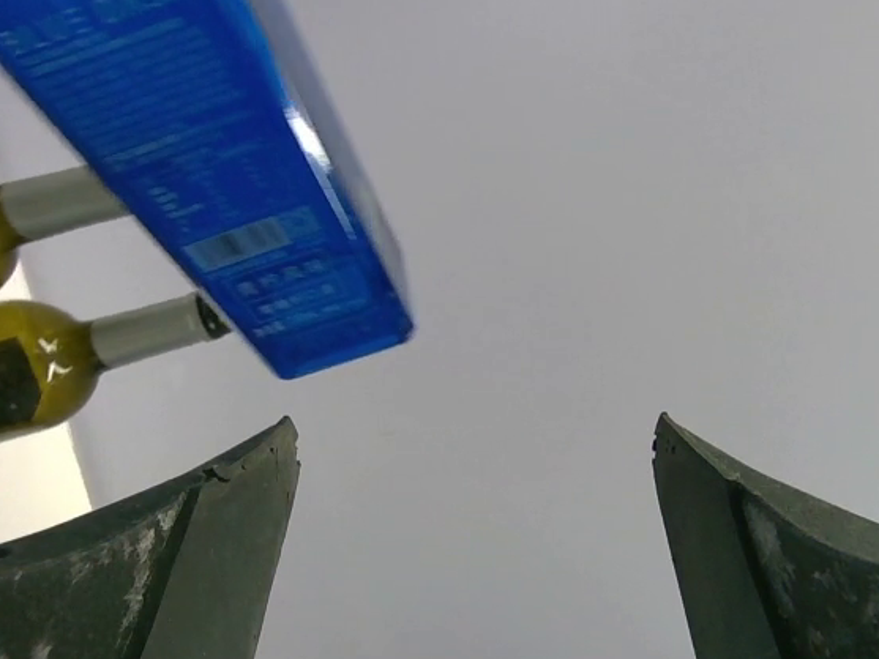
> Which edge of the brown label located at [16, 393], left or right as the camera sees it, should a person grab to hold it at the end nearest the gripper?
right
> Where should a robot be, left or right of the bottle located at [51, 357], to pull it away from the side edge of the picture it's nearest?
right
